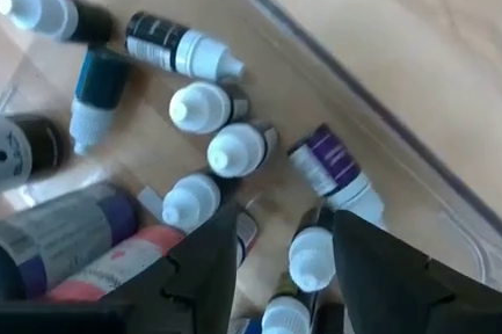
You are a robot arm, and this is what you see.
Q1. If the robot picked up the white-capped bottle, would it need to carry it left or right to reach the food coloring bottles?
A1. left

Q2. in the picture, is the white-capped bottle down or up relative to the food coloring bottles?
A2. down

